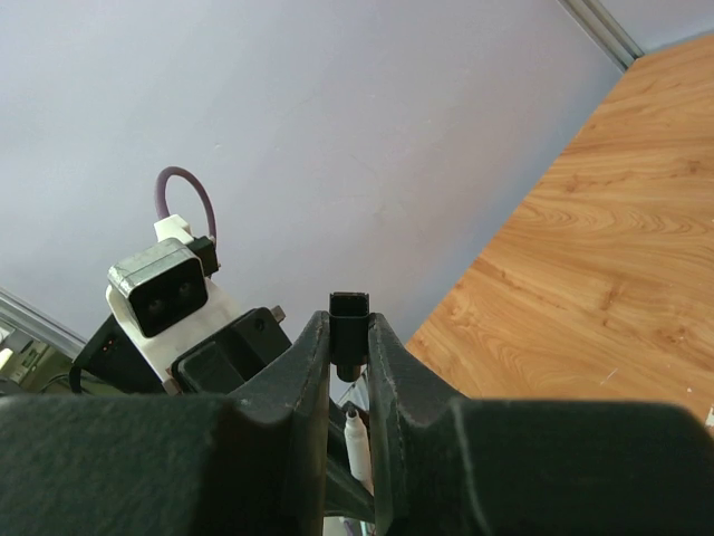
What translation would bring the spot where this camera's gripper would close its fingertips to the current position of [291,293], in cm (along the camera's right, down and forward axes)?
(-10.9, 3.2, 65.6)

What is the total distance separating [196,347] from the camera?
0.745ft

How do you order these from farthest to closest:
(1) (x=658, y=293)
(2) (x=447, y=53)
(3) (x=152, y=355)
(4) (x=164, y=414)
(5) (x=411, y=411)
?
(2) (x=447, y=53) → (1) (x=658, y=293) → (3) (x=152, y=355) → (5) (x=411, y=411) → (4) (x=164, y=414)

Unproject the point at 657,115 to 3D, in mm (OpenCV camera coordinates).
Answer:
(423, -208, 598)

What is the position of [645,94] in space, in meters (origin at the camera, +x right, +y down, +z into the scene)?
(0.444, -0.260, 0.654)

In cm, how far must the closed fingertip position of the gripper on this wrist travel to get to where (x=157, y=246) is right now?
13.2

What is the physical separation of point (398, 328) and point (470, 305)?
7.71 inches

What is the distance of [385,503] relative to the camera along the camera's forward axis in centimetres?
7.5

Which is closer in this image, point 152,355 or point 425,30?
point 152,355

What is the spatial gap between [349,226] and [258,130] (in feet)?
0.751

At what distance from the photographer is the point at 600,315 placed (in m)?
0.459

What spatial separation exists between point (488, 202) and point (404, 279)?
215 mm

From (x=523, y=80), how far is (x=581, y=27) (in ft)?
0.461

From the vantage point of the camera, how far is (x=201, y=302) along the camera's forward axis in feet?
0.807

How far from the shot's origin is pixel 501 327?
0.589 metres

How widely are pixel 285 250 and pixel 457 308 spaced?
32.0 cm

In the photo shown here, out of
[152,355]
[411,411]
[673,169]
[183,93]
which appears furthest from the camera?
[183,93]

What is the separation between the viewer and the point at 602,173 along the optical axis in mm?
617

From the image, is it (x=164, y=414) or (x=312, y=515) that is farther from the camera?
(x=312, y=515)

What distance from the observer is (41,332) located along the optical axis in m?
0.727

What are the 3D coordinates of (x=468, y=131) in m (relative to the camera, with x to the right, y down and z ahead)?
(0.207, -0.243, 0.786)

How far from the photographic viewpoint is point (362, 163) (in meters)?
0.773

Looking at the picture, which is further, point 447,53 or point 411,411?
point 447,53

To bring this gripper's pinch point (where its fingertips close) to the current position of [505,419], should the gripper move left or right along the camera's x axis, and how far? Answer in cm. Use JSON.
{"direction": "right", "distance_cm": 1.8}

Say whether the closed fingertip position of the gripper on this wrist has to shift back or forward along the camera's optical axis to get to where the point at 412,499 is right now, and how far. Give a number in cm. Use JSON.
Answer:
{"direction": "back", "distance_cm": 9.2}

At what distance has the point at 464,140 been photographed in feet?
2.587

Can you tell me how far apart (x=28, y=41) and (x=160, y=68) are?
190mm
